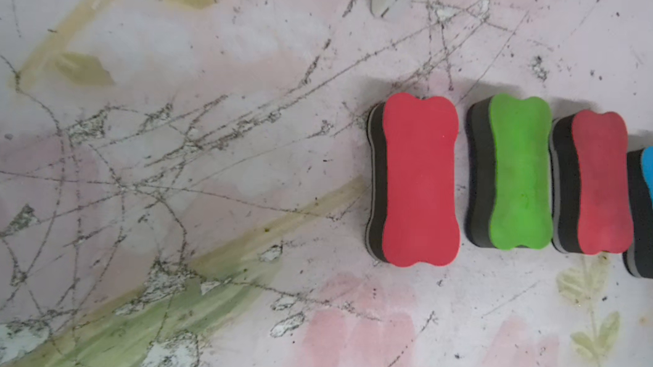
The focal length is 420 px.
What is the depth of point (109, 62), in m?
0.164
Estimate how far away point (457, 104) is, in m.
0.215
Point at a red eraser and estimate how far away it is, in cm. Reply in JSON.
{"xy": [422, 230], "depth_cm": 18.3}
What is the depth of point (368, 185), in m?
0.197
